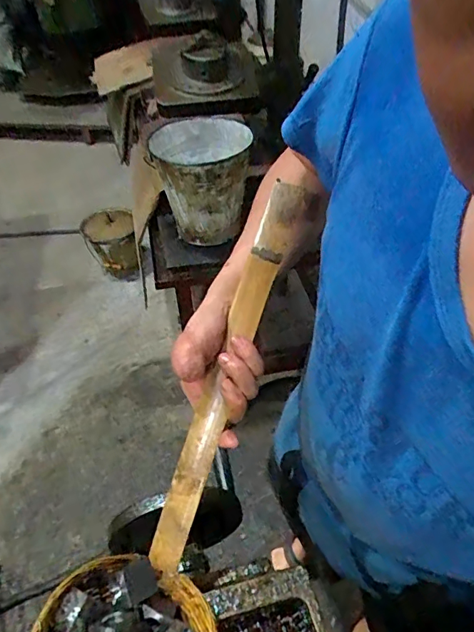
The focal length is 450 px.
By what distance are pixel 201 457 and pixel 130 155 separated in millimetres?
1738

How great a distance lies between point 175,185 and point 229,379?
0.76 metres

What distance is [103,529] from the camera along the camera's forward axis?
1327 mm

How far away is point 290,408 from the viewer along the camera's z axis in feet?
2.20

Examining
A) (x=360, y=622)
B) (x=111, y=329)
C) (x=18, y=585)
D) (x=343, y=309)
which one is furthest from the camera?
(x=111, y=329)

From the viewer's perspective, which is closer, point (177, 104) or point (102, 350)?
point (177, 104)

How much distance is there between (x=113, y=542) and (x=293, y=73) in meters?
1.31

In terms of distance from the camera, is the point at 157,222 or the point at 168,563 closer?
the point at 168,563

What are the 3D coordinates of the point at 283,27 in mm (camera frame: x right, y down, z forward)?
(128, -789, 1236)

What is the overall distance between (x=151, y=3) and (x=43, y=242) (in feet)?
3.95

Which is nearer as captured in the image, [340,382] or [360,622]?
[340,382]

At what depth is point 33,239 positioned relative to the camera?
7.427 ft

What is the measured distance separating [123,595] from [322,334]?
0.876 ft

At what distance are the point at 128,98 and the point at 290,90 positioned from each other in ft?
2.36

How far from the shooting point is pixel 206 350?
39.0cm

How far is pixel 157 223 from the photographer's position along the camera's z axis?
49.68 inches

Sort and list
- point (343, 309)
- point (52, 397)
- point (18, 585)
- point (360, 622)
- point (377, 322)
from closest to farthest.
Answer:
1. point (377, 322)
2. point (343, 309)
3. point (360, 622)
4. point (18, 585)
5. point (52, 397)

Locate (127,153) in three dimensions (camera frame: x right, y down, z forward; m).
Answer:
(-0.453, -0.674, 1.870)

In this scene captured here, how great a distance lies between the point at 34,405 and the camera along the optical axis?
1.63m

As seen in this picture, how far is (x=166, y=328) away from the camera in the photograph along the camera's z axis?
74.41 inches

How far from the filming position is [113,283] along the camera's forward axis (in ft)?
6.76

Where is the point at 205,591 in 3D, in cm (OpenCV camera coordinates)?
(-3.0, 26.3, 43.1)

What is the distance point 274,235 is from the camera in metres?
0.40
